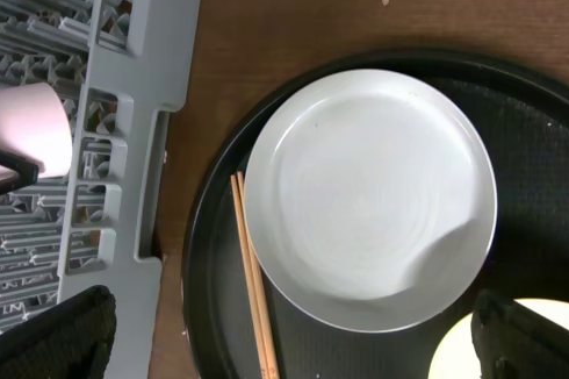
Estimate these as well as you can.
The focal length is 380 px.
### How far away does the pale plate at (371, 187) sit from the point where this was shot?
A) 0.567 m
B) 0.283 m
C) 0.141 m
B) 0.283 m

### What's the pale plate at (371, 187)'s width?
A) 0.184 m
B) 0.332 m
A) 0.184 m

